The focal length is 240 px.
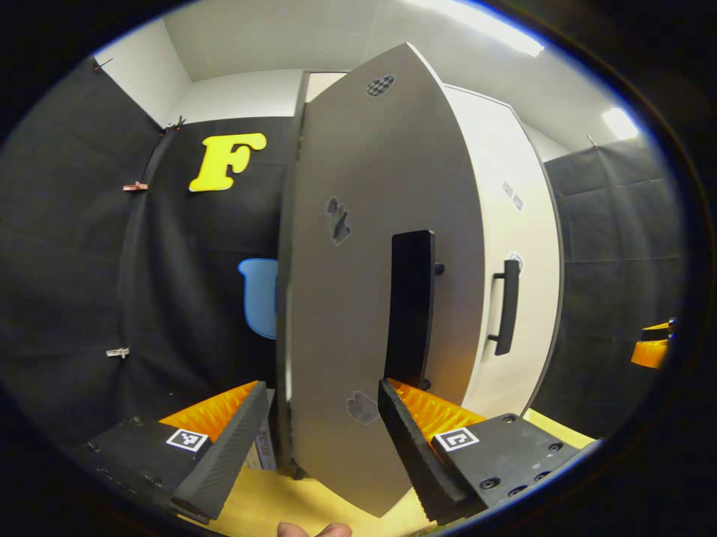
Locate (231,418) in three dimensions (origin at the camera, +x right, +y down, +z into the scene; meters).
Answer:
(-0.058, 0.084, 0.082)

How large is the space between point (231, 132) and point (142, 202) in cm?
53.6

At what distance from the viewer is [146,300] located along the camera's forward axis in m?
0.617

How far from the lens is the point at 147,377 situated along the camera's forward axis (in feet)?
1.822

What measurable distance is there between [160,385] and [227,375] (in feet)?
1.036

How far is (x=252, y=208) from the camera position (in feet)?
2.617

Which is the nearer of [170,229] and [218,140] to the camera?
[170,229]

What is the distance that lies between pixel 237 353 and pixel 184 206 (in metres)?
0.677

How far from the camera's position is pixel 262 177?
823 millimetres

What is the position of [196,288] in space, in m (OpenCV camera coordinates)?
(-0.571, 0.080, 0.708)

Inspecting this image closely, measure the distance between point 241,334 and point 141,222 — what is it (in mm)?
646

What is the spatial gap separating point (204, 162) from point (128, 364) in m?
0.992

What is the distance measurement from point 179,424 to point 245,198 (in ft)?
2.951

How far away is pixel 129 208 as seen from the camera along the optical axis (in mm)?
569

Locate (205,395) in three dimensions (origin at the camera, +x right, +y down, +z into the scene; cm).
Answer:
(-58.2, 58.1, 67.1)

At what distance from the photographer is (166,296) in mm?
658

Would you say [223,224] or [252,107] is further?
[252,107]

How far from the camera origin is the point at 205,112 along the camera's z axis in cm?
79.7

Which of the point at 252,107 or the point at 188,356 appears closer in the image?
the point at 188,356

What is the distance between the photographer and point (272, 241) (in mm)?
803

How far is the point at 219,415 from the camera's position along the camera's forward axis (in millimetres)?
83
